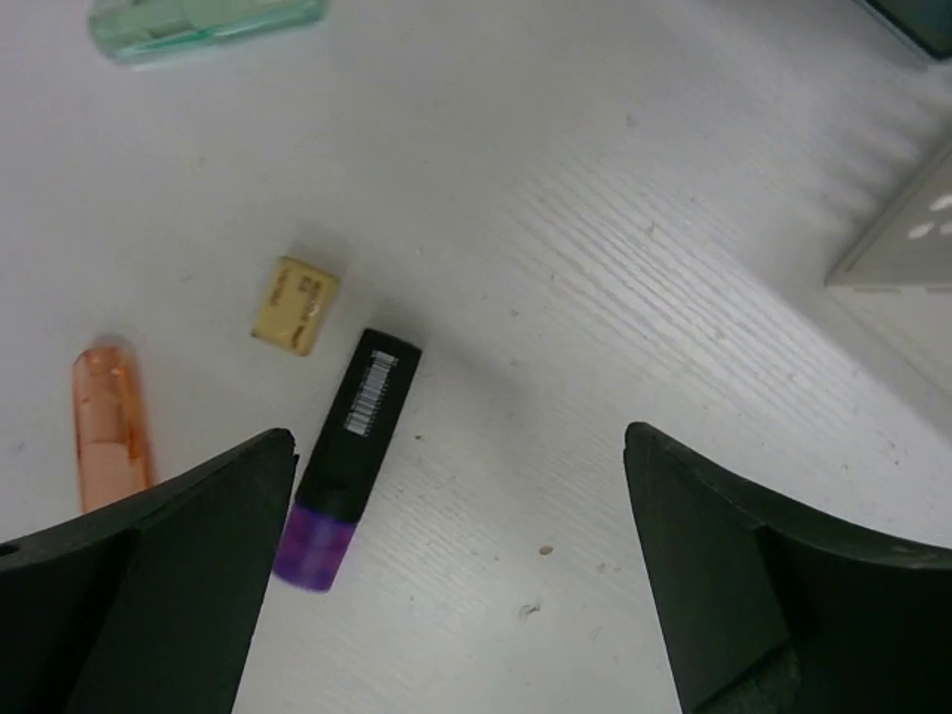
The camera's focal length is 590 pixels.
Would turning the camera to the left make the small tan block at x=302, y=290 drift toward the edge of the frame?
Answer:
no
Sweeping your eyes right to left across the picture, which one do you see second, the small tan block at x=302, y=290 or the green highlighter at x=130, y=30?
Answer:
the green highlighter
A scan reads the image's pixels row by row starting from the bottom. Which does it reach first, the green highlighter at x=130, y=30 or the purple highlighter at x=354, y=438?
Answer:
the purple highlighter
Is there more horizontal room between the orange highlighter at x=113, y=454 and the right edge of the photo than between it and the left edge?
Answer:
yes
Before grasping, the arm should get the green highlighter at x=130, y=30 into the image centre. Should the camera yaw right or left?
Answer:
left
